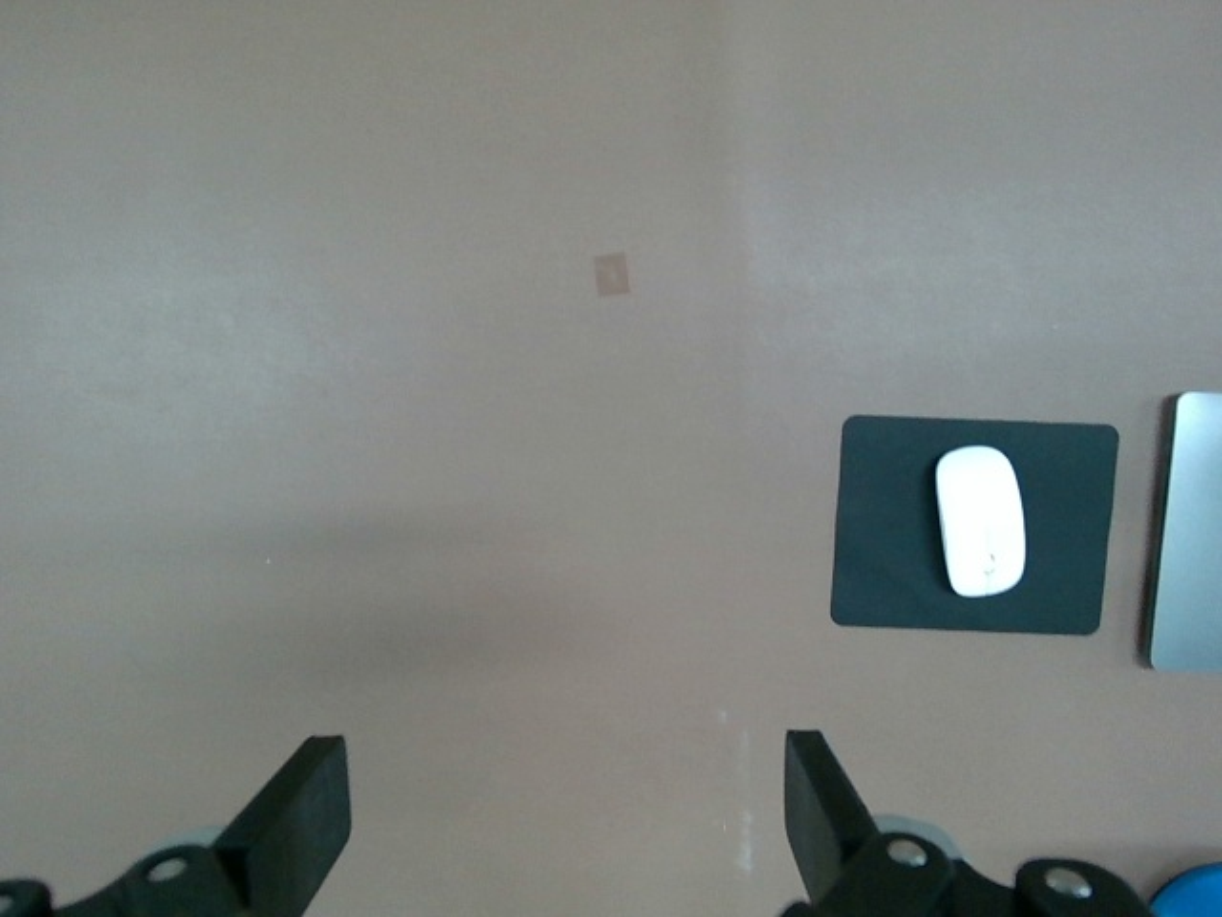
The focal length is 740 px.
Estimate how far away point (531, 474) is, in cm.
56.7
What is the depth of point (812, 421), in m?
0.56
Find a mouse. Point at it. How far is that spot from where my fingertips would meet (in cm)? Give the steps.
Where the fingertips would meet: at (570, 746), depth ≈ 16.4 cm
Mouse: at (978, 482), depth ≈ 53.8 cm
Ahead = object depth − fingertip depth = 53.8 − 16.4 = 37.4 cm
Right of the fingertips ≈ 27.4 cm
Down from the fingertips ≈ -5.1 cm
Straight-line distance = √(ahead² + right² + down²) = √(37.4² + 27.4² + (-5.1)²) = 46.6 cm
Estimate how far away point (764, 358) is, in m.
0.55
